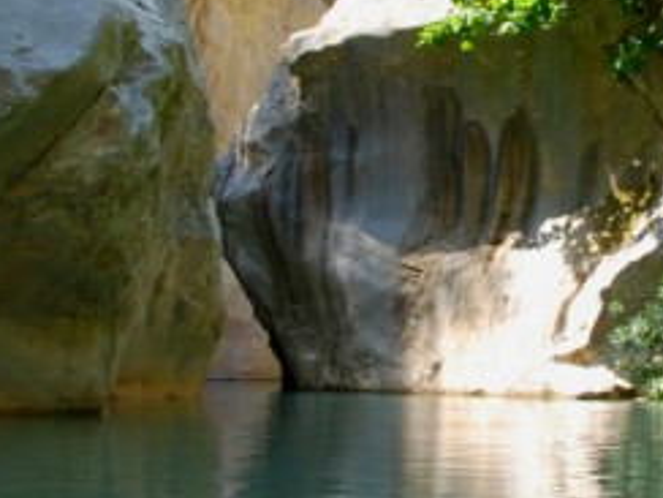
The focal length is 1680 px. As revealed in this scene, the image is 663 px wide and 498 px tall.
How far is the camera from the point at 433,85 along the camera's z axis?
78.0ft

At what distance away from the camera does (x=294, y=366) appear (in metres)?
25.5

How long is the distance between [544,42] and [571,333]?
13.9 feet

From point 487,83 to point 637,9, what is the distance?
291 centimetres

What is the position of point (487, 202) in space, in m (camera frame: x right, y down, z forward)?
(2.19, -0.65, 23.70)

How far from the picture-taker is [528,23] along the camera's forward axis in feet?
69.9

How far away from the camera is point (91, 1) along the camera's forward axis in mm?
13701

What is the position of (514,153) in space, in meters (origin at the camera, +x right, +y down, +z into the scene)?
(2.54, -1.32, 23.34)

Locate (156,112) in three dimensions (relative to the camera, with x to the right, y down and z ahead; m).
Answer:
(-1.49, -1.19, 15.09)

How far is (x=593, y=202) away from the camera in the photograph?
73.4ft

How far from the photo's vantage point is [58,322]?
49.1 ft

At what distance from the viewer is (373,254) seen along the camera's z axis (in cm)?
2441

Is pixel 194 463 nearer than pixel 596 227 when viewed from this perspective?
Yes

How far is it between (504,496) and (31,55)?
7.60 m

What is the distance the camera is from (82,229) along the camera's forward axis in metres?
14.3

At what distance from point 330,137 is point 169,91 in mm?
9557

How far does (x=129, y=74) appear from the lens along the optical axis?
1463cm

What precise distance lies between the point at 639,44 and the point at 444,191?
14.4ft

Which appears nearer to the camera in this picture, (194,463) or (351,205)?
(194,463)

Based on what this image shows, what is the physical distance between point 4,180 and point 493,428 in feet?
14.2
